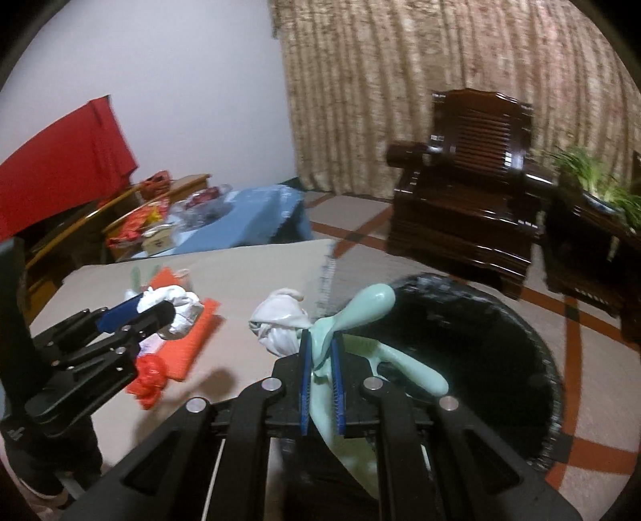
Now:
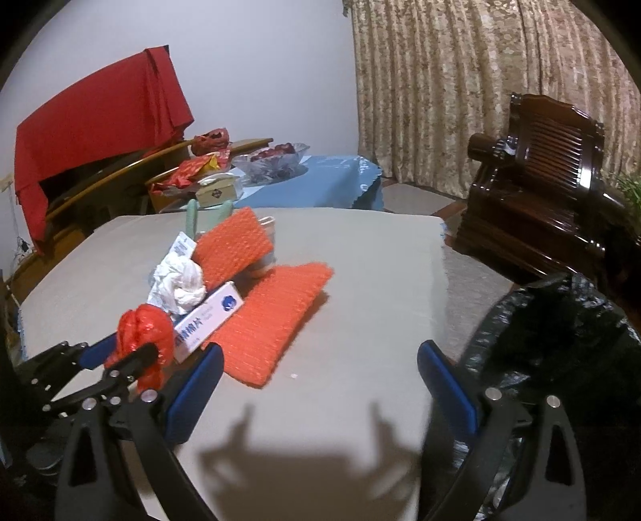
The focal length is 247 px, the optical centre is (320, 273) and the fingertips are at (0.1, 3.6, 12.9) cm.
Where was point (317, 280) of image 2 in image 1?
[208, 310]
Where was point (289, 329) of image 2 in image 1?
[194, 343]
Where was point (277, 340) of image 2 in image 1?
[187, 351]
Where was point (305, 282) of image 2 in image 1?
[202, 312]
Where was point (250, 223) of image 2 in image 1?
[169, 278]
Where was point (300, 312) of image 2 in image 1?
[199, 332]
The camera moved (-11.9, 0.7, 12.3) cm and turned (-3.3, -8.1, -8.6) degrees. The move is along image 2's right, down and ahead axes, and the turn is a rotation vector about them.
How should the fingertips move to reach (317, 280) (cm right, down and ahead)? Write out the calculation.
In image 1: (208, 310)
Lens distortion: too large to triangulate
Depth ≈ 24.1 cm
Right of the camera = (x − centre x) × depth ÷ focal length = (317 − 320) × 24.1 ÷ 247 = -0.3 cm
Down from the camera = (y − centre y) × depth ÷ focal length = (280 − 273) × 24.1 ÷ 247 = 0.7 cm
From the fingertips = (right, down, depth) − fingertips = (-0.3, 0.7, 24.1) − (0.1, 3.6, 12.9) = (-0.4, -2.9, 11.2) cm
Between the fingers? no
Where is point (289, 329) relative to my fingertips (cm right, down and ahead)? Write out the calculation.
In image 1: (194, 343)
Lens distortion: too large to triangulate
Depth ≈ 21.9 cm
Right of the camera = (x − centre x) × depth ÷ focal length = (289 − 320) × 21.9 ÷ 247 = -2.7 cm
Down from the camera = (y − centre y) × depth ÷ focal length = (329 − 273) × 21.9 ÷ 247 = 5.0 cm
From the fingertips = (right, down, depth) − fingertips = (-2.7, 5.0, 21.9) − (0.1, 3.6, 12.9) = (-2.8, 1.4, 9.0) cm
Between the fingers? no
